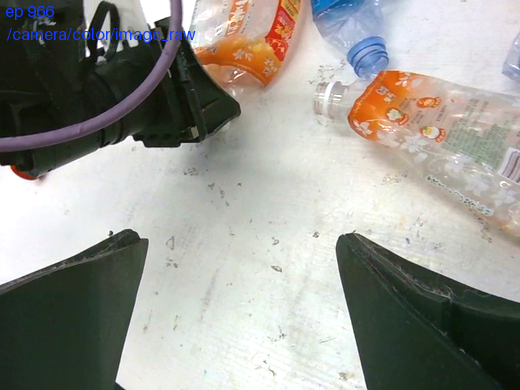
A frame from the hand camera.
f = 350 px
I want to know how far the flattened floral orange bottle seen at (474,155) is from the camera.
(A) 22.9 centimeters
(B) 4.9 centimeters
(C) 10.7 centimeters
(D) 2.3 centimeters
A
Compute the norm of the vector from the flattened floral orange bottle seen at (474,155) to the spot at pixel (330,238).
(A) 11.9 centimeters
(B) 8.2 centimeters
A
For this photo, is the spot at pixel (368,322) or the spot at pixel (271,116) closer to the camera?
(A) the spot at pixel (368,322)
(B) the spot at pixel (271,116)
A
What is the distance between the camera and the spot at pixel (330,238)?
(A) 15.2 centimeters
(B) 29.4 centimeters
B
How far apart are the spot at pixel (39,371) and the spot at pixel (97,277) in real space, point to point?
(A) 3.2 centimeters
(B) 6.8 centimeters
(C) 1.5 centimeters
A
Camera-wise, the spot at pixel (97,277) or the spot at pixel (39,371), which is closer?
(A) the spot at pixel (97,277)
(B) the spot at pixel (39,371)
B
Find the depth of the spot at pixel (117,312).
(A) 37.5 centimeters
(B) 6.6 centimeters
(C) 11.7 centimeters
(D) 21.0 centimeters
C
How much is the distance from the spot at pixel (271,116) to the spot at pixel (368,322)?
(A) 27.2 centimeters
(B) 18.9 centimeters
A
